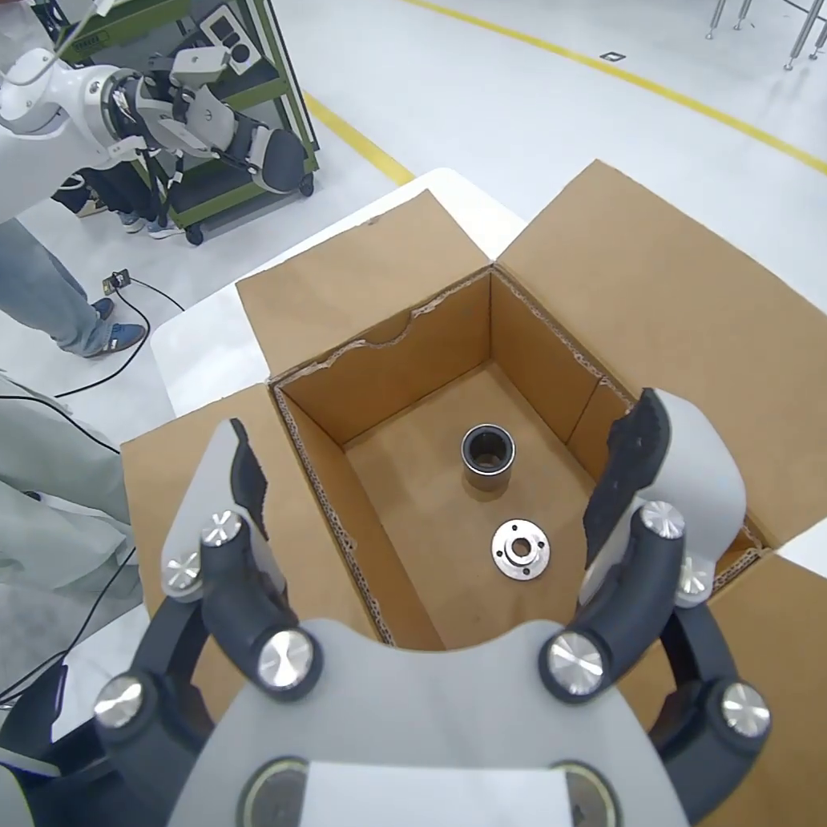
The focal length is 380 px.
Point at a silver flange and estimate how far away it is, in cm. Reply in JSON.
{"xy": [521, 550], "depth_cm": 37.9}
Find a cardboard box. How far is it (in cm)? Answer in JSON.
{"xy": [393, 338], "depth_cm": 36.1}
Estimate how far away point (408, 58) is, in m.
2.283
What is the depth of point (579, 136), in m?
1.776
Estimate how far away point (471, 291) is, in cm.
36.2
